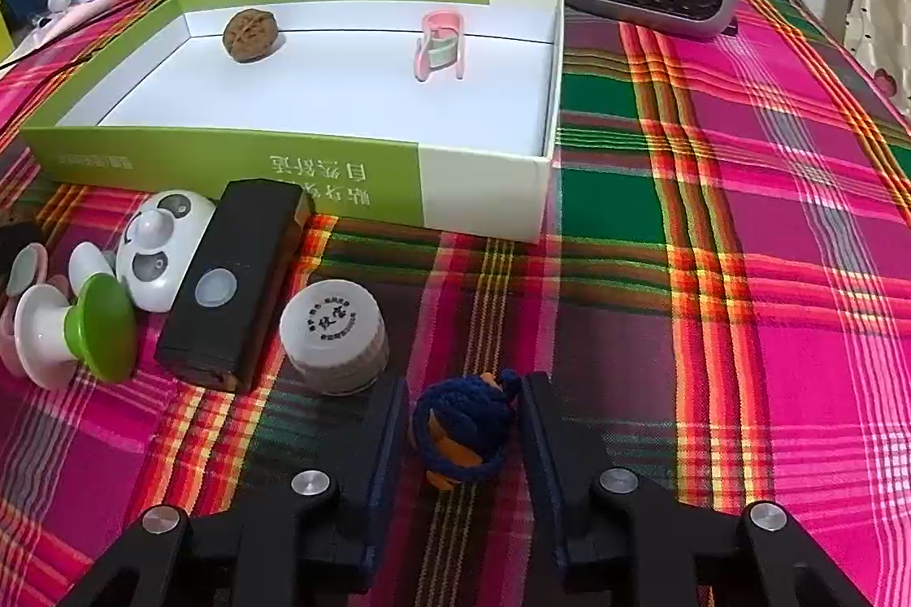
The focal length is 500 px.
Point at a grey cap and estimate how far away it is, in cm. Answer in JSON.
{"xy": [336, 339], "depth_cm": 12.0}
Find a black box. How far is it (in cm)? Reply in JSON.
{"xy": [238, 286], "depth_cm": 12.6}
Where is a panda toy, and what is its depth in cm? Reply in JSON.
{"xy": [165, 249], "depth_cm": 14.0}
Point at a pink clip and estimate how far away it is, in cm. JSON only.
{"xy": [439, 46], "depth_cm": 22.1}
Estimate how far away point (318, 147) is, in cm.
14.3
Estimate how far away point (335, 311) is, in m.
0.126
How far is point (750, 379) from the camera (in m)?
0.128
